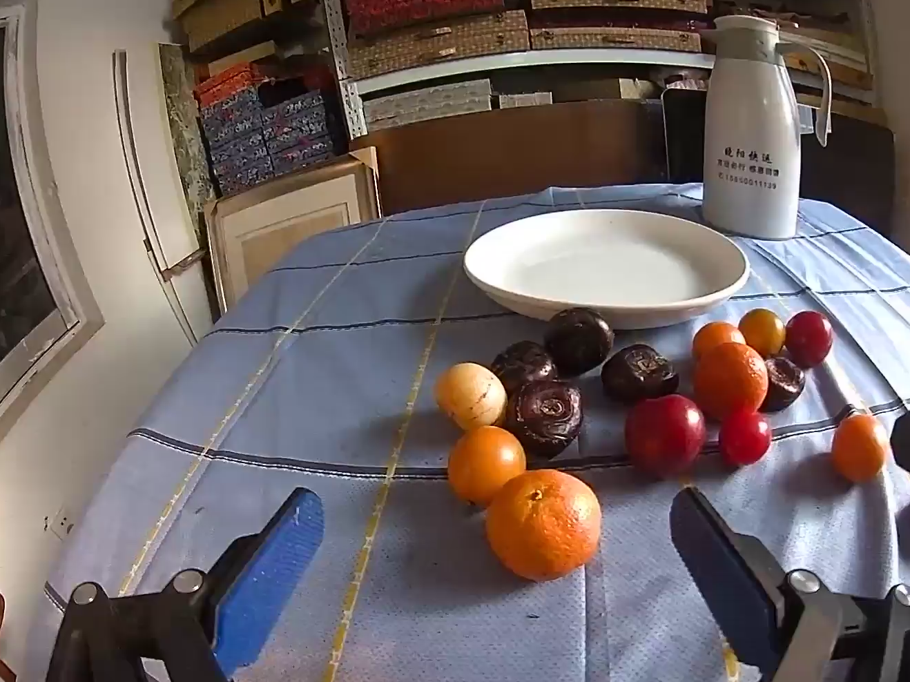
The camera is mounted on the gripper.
Splitting the image down the middle and listing items per half, on which half's list, left or right, does the red fruit near [665, 429] appear?

Right.

If the pale yellow-orange round fruit near [469, 391] and the big orange near [545, 516] swapped places, would the pale yellow-orange round fruit near [469, 391] end up closer to the camera than it is now?

Yes.

